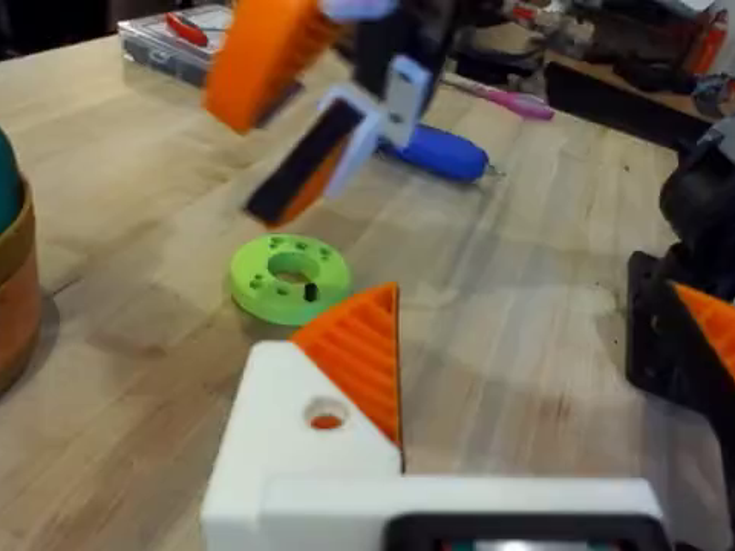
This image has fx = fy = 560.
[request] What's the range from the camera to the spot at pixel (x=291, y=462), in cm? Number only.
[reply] 9.8
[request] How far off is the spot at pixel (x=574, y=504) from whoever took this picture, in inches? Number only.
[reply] 3.2
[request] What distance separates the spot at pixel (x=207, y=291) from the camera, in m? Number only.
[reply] 0.404
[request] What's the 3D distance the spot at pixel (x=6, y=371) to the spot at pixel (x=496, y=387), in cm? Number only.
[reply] 29.0
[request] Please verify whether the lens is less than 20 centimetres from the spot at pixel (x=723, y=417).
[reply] yes
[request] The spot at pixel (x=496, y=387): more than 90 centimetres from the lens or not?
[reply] no
